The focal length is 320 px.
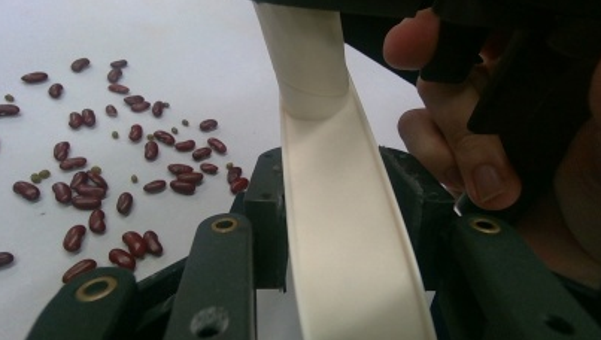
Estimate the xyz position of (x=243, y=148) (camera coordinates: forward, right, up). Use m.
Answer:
(0.267, -0.047, 0.018)

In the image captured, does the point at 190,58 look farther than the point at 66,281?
Yes

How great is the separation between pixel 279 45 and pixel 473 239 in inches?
2.49

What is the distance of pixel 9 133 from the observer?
0.206m

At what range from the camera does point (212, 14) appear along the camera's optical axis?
0.413 meters

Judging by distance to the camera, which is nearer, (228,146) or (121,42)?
(228,146)

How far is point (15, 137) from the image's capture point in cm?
20.6

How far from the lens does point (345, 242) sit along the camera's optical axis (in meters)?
0.070

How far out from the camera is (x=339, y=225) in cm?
7.1

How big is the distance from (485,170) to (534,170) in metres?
0.017

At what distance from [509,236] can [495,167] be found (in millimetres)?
52

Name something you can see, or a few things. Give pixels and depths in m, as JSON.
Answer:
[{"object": "handle", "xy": [316, 60], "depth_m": 0.084}]

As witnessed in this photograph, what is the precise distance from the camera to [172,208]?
20.9cm

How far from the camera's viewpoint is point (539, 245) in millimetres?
122

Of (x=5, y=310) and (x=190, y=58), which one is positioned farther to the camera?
(x=190, y=58)

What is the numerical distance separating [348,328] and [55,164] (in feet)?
0.716

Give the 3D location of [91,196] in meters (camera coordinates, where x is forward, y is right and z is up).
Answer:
(0.193, -0.125, -0.016)

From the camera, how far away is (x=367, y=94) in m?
0.398
